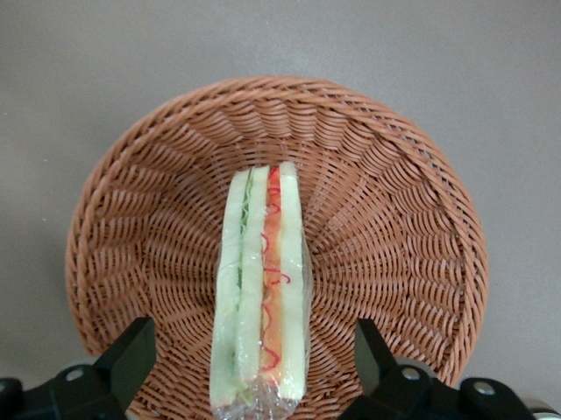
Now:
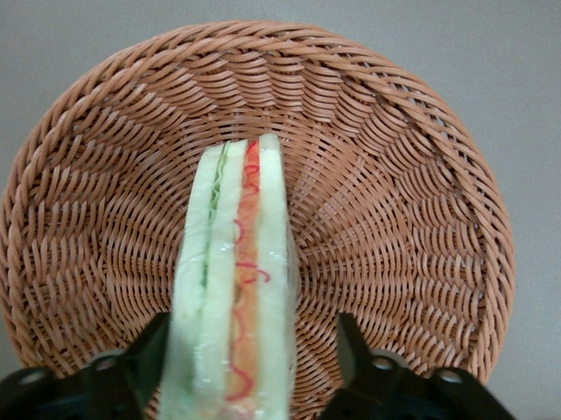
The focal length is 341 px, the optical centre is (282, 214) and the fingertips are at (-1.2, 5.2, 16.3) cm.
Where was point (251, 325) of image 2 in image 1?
[277, 315]
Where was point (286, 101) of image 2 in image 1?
[300, 134]
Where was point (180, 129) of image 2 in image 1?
[212, 155]
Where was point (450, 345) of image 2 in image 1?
[437, 333]
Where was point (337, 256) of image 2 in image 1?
[344, 260]
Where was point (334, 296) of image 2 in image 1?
[341, 293]
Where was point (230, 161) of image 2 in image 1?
[256, 185]
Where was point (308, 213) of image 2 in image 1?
[320, 225]
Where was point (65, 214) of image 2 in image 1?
[119, 228]
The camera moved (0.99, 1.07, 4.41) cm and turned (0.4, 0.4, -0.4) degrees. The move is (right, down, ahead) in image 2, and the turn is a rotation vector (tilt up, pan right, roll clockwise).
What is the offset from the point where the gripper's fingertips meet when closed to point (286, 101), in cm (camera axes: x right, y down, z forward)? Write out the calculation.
Same point in image 1: (300, 134)
Lens distortion: small
Without the rotation = (300, 134) rotated by (-0.4, -0.4, 0.4) degrees = (298, 137)
Shift in y = 137 - 101 = 36 px
Pixels from centre = 137 - 214 = -77 px
Depth = (focal length × move down - pixels from centre × move ahead) / shift = (341 × 1.07 - (-77) × 4.41) / 36 = (364.87 - (-339.57)) / 36 = 704.44 / 36 = 19.6 cm
Right of the camera = (x - centre x) × depth / focal length = (286 - 282) × 19.6 / 341 = 0.2 cm
Down from the camera = (y - centre y) × depth / focal length = (101 - 214) × 19.6 / 341 = -6.5 cm
From the fingertips = (right, down, depth) - fingertips = (0.2, -6.5, 19.6) - (-1.2, 5.2, 16.3) = (1.4, -11.7, 3.3) cm
Between the fingers? no
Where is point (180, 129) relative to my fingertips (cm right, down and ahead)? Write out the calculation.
Same point in image 1: (212, 155)
Lens distortion: small
Without the rotation = (212, 155) rotated by (-0.4, -0.4, 0.4) degrees = (210, 157)
Shift in x = 210 - 180 = 30 px
Pixels from centre = 210 - 282 = -72 px
Depth = (focal length × move right - pixels from centre × move ahead) / shift = (341 × 0.99 - (-72) × 4.41) / 30 = (337.59 - (-317.52)) / 30 = 655.11 / 30 = 21.8 cm
Right of the camera = (x - centre x) × depth / focal length = (180 - 282) × 21.8 / 341 = -6.5 cm
Down from the camera = (y - centre y) × depth / focal length = (129 - 214) × 21.8 / 341 = -5.4 cm
From the fingertips = (right, down, depth) - fingertips = (-6.5, -5.4, 21.8) - (-1.2, 5.2, 16.3) = (-5.3, -10.6, 5.5) cm
Between the fingers? no
